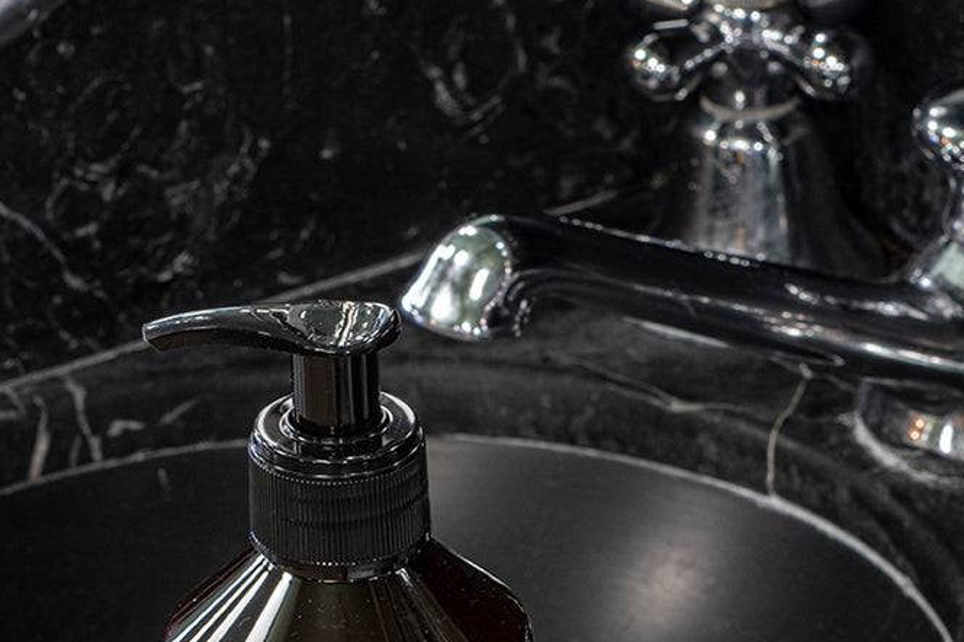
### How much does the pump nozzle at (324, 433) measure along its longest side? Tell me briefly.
Around 5.3cm long.

